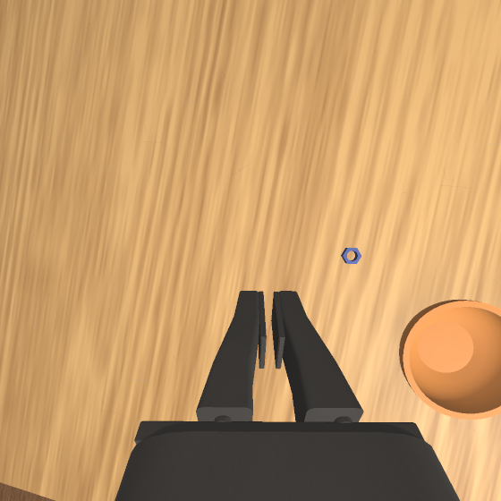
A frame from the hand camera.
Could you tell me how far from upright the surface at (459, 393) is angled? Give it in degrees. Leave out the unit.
45
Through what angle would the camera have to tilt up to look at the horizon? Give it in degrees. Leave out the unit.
83
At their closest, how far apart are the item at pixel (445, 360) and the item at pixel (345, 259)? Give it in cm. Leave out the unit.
5.5
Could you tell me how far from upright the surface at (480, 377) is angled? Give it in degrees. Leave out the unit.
54
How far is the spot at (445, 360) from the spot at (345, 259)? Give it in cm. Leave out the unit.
11.2
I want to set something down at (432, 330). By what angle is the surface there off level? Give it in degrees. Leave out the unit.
1
